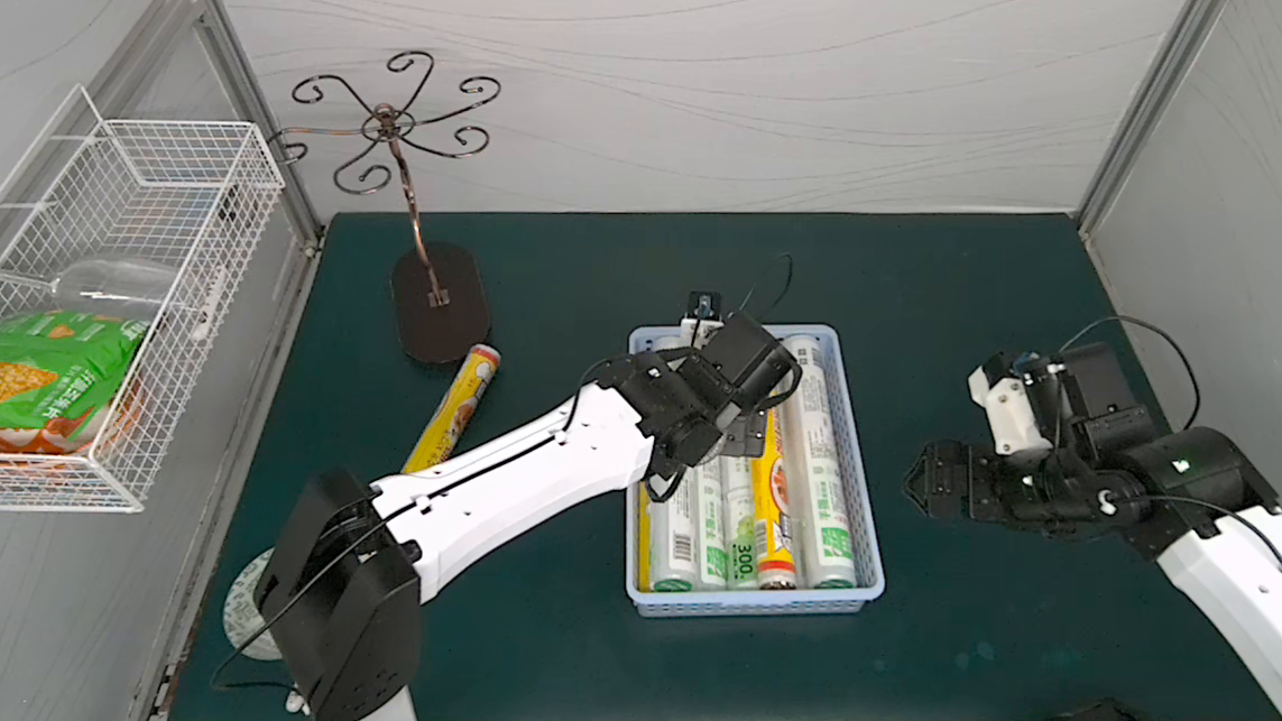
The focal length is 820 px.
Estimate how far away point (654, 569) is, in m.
0.822
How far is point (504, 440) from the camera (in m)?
0.520
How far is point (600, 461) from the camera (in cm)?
53.0
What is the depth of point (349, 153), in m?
0.849
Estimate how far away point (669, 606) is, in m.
0.833
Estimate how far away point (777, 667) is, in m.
0.829
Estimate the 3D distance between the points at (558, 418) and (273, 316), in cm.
81.2
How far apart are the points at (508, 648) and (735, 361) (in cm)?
44.0
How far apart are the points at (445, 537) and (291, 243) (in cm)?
91.4
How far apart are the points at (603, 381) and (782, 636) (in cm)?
43.8
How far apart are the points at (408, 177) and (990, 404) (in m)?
0.688
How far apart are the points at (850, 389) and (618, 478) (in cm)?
47.1
